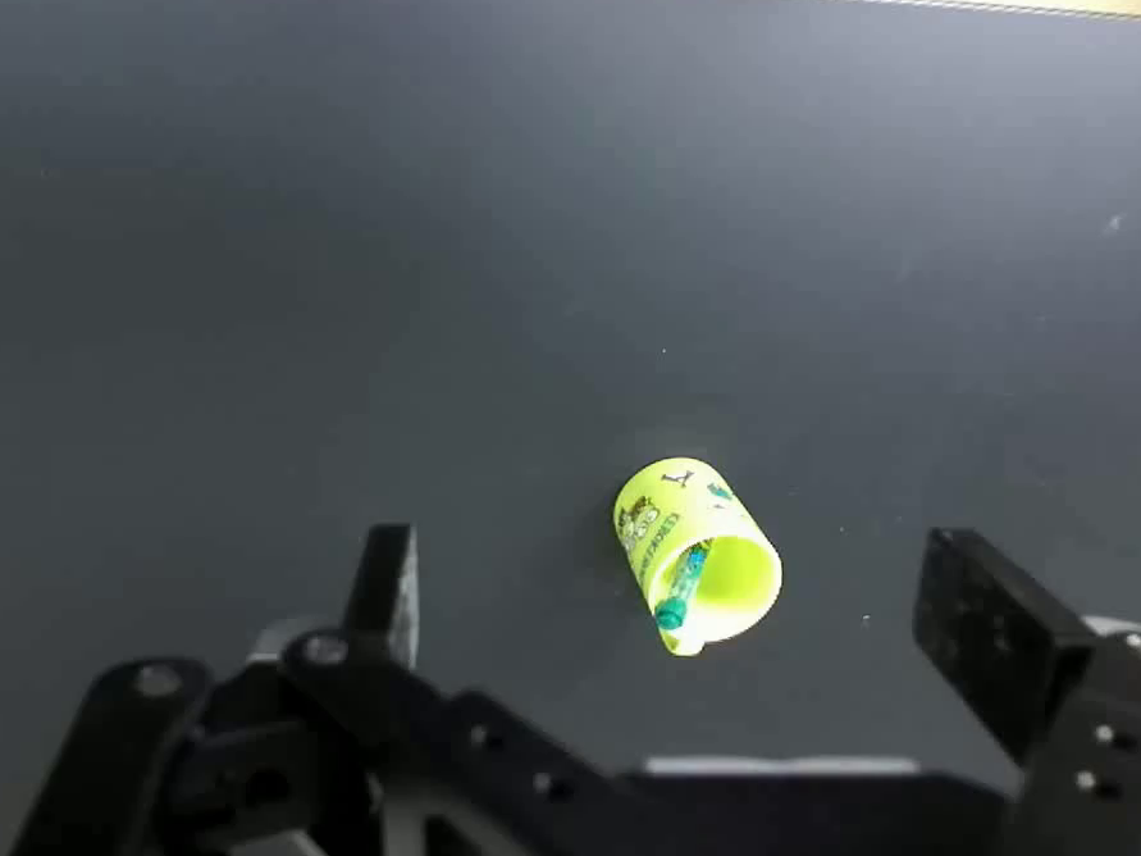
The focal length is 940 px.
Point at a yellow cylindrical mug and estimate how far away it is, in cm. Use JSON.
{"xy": [676, 513], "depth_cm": 59.6}
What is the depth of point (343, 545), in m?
0.647
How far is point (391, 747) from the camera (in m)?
0.094
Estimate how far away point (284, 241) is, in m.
0.543
